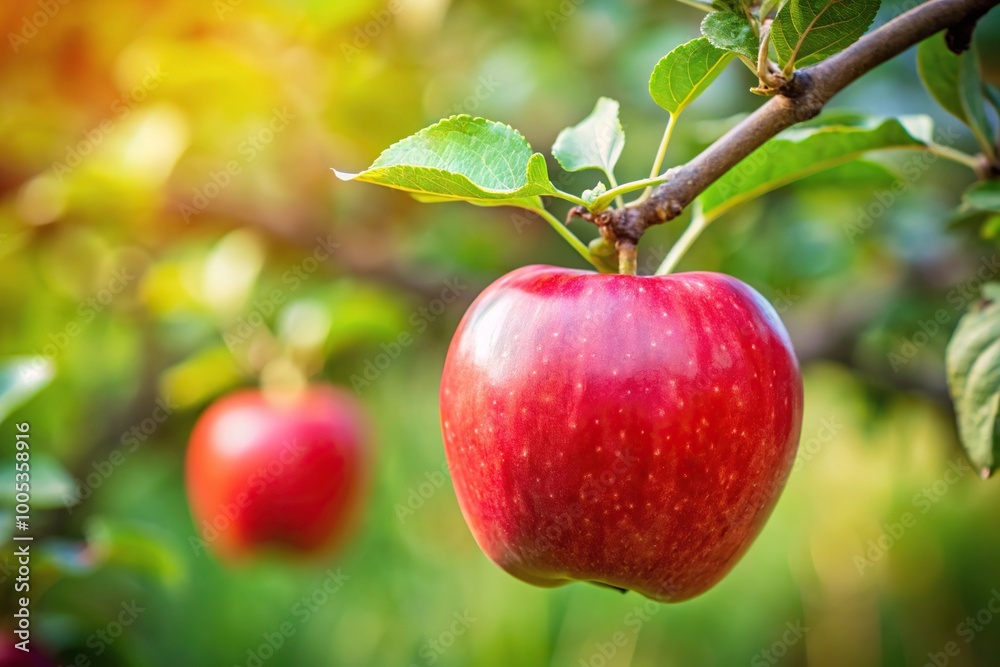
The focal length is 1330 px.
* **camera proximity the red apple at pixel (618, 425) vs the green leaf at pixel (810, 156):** The red apple
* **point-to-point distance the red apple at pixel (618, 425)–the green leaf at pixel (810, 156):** 9.1 centimeters
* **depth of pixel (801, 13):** 26.7 centimeters
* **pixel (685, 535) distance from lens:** 28.6 centimeters
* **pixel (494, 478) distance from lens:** 29.0 centimeters
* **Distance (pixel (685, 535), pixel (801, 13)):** 11.1 centimeters
